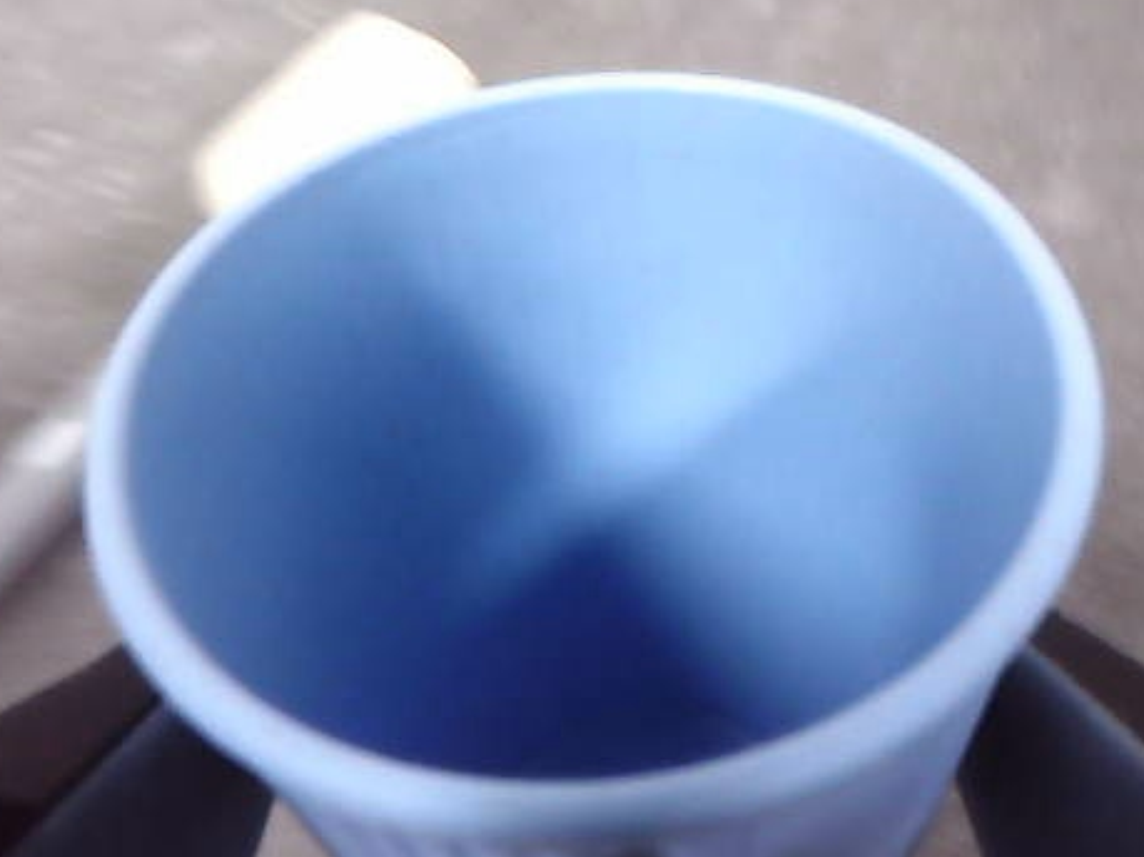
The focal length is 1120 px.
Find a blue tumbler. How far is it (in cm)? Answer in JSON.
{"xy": [604, 506], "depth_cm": 14.4}
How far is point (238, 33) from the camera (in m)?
0.43
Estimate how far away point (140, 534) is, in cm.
7.9
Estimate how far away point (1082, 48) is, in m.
0.36
